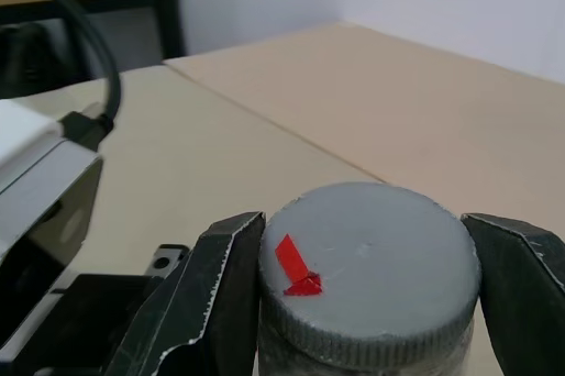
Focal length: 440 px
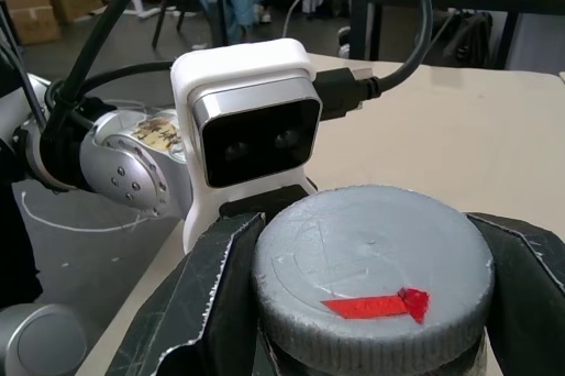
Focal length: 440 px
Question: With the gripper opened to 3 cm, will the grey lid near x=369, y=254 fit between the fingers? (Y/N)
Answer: N

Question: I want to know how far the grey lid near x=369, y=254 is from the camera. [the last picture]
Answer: 8.2 cm

